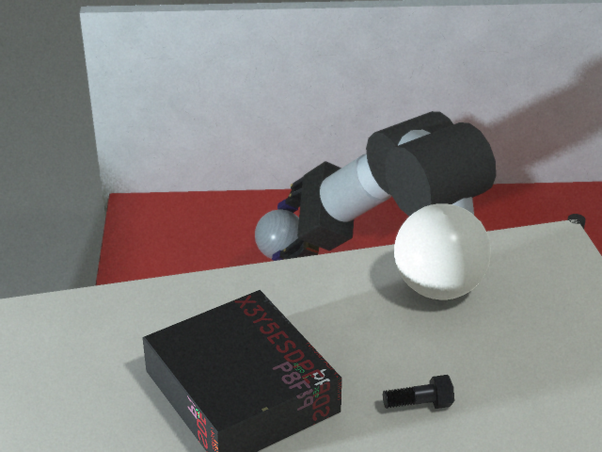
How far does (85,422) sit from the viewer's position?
2.057 feet

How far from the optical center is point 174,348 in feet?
2.075

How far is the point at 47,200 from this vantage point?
3.101 m

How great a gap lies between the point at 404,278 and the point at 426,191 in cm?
45.0

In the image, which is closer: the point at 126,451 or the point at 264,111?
the point at 126,451

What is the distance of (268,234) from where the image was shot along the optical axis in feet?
4.967

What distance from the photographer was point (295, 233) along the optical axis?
59.75 inches

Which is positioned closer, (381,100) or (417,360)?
(417,360)

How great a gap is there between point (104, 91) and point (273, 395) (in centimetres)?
118.9

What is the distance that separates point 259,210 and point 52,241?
129.0 cm

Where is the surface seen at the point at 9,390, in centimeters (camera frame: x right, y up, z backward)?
(-16.0, -9.0, -64.6)

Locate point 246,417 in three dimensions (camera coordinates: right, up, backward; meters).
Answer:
(-0.027, -0.096, -0.593)

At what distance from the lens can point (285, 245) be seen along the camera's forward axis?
1514 millimetres

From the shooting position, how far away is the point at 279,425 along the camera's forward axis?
608 mm

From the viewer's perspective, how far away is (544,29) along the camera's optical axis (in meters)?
1.694

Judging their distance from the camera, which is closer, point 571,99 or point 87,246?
point 571,99

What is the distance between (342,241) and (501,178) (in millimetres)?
493

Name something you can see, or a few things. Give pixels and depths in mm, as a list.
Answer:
- bolt (422,394): 628 mm
